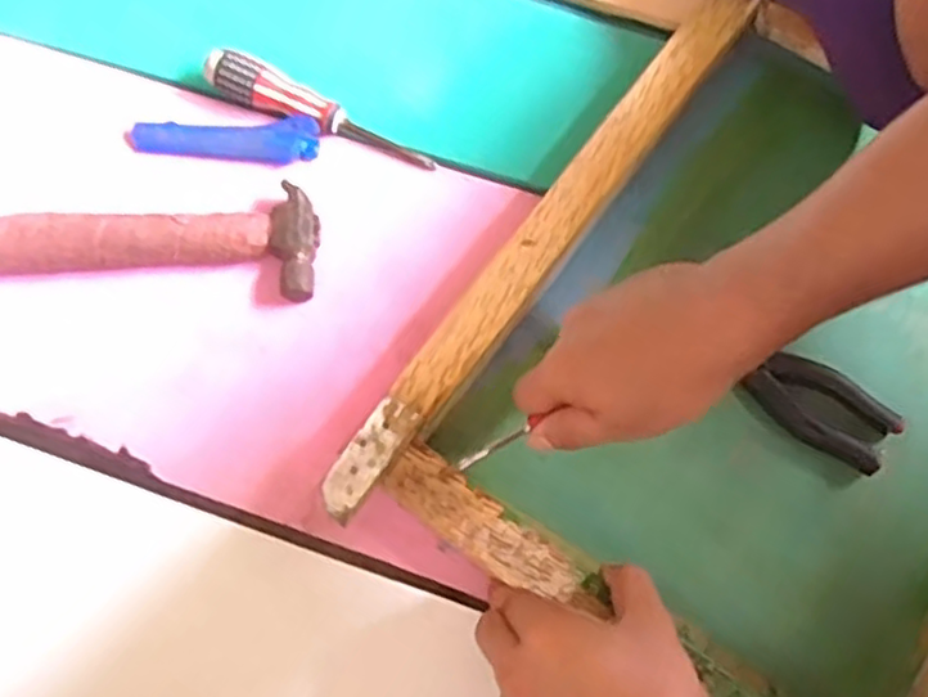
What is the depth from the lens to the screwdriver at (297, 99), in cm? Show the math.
Opposite edges: (207, 55), (434, 170)
True span across the view ≈ 18.1 cm
Apparent span = √((434 − 207)² + (170 − 55)²) = 254 px
Focal length ≈ 830 px
Distance from the camera = focal length × true span / apparent span = 830 × 18.1 / 254 = 59.1 cm
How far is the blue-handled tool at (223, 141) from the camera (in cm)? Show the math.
Opposite edges: (129, 146), (319, 138)
True span across the view ≈ 13.5 cm
Apparent span = √((319 − 129)² + (146 − 138)²) = 190 px
Distance from the camera = focal length × true span / apparent span = 830 × 13.5 / 190 = 59.0 cm
